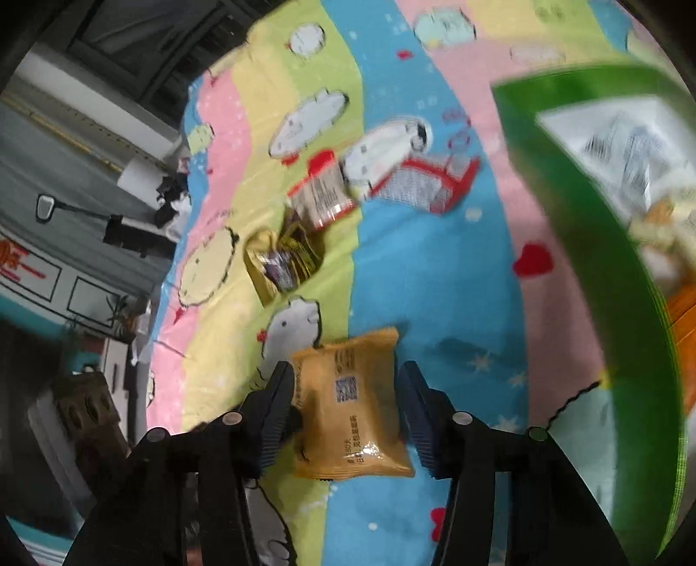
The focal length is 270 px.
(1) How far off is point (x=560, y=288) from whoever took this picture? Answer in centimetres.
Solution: I'd say 11.5 cm.
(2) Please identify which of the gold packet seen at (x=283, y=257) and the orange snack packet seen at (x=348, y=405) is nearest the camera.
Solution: The orange snack packet is nearer.
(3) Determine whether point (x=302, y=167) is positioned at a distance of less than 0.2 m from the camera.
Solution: no
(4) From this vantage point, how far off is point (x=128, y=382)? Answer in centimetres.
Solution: About 140.6 cm.
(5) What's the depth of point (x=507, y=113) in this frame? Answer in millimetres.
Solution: 107 mm or so.
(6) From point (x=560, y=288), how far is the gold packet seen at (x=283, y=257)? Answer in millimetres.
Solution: Looks like 194 mm.
